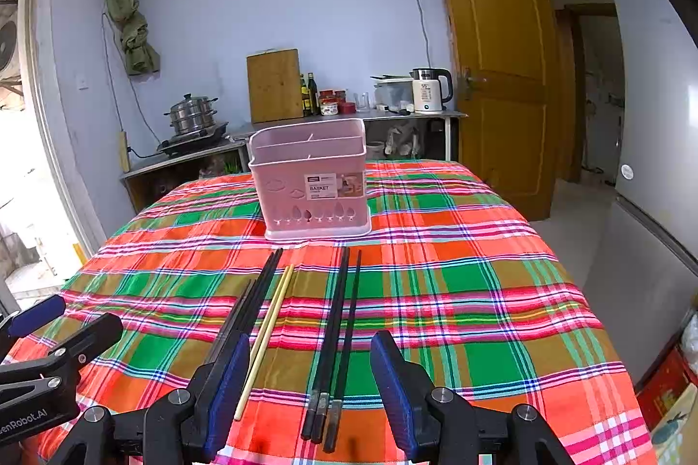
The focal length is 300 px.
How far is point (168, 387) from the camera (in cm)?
22.4
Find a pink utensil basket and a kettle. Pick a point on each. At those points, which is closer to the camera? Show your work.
Pink utensil basket: pixel (308, 170), depth ≈ 35.0 cm
Kettle: pixel (426, 85), depth ≈ 116.9 cm
Depths: 35.0 < 116.9
Closer: pink utensil basket
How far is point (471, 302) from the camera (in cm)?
25.1
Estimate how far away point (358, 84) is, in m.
1.562
